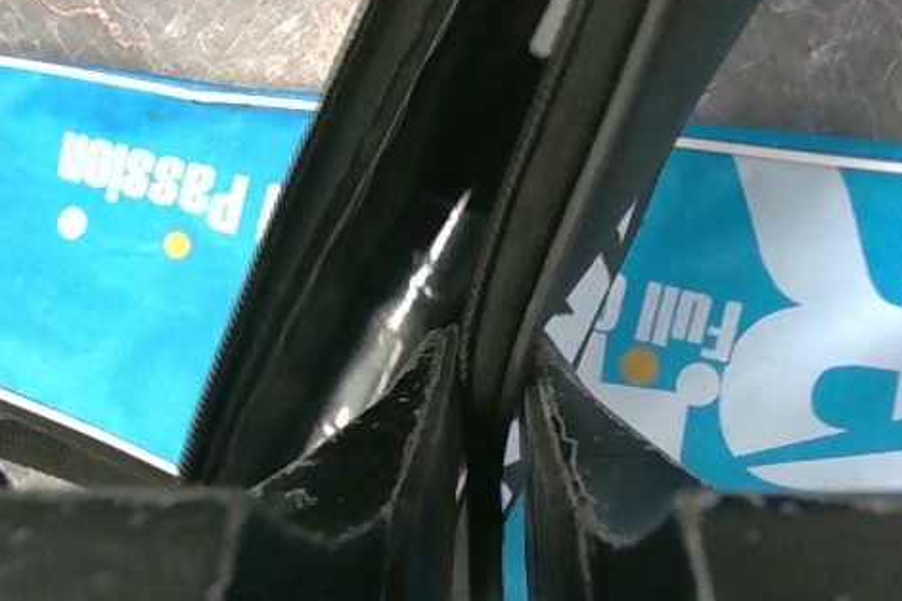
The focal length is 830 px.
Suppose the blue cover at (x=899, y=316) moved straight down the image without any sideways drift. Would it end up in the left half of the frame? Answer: No.
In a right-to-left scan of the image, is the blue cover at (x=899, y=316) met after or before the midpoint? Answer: Before.
